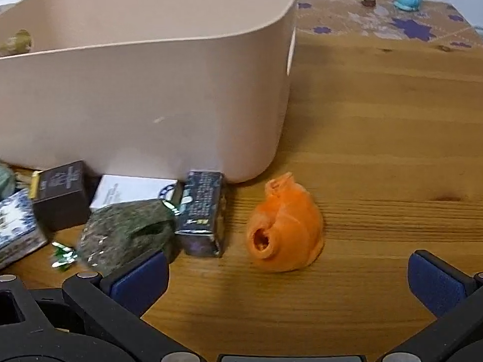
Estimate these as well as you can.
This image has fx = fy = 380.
<question>The beige tub @ (x=136, y=96) remains still. In the picture, must the blue-white patterned box @ (x=5, y=233) travel down or up to get to it?</question>
<answer>up</answer>
<question>Horizontally in the photo, is the path from the dark green pouch to the blue-white patterned box @ (x=5, y=233) to the right or to the left?</question>
<answer>left</answer>
<question>In the photo, is the black box @ (x=60, y=193) further right or further left than the dark packet?</question>
<answer>left</answer>
